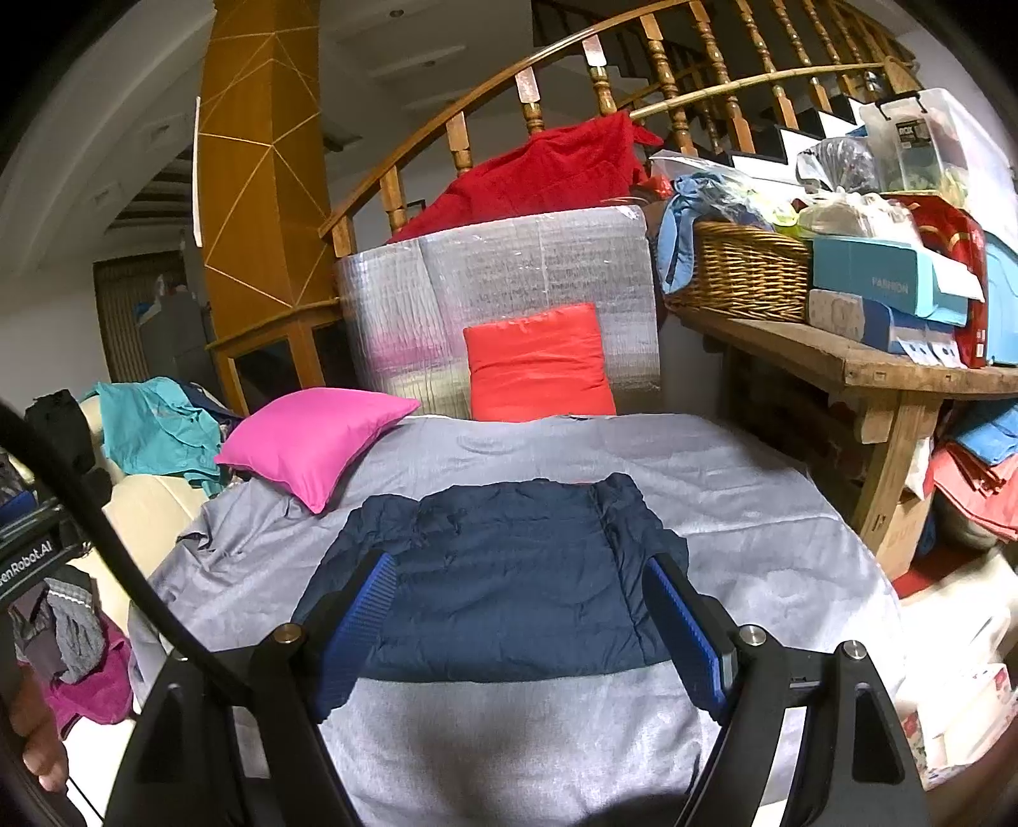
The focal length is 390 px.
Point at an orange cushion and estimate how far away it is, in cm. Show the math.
Position in the image: (538, 363)
Edge pixels: (469, 370), (605, 358)
Size in the image = √((605 − 469)² + (370 − 358)²) = 137 px
Actual size ≈ 39.6 cm
Depth = focal length × actual size / size in the image = 390 × 39.6 / 137 = 112.7 cm
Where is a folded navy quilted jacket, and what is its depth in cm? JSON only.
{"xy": [503, 573], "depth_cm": 41.8}
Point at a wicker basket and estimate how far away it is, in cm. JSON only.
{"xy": [745, 268], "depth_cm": 65.1}
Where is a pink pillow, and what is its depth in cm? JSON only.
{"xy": [319, 439], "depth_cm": 73.7}
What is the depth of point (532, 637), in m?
0.35
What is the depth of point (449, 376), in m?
1.26
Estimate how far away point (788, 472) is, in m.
0.59
